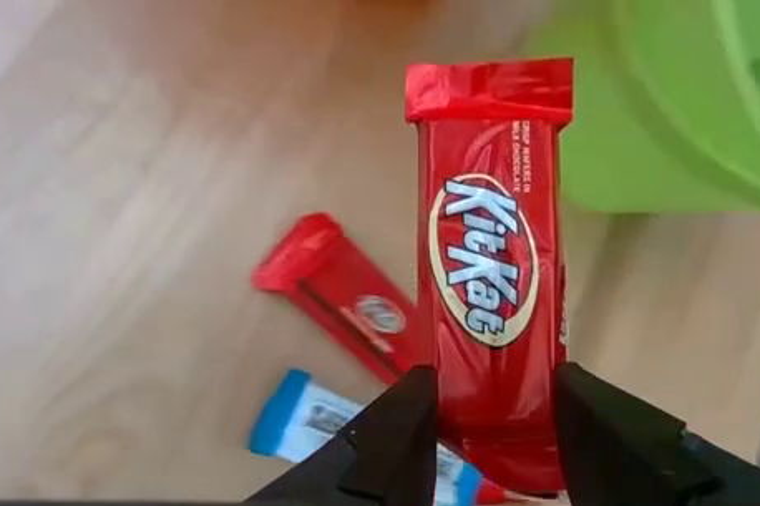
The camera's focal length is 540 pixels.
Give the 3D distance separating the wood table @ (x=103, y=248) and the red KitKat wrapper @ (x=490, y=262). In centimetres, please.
I get 14 cm.
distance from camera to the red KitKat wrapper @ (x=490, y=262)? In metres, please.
Around 0.10 m.
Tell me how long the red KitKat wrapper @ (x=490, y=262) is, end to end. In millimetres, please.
Probably 80 mm.
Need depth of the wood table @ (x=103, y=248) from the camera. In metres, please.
I'd estimate 0.18 m.
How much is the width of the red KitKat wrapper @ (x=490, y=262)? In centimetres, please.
That'd be about 3 cm.
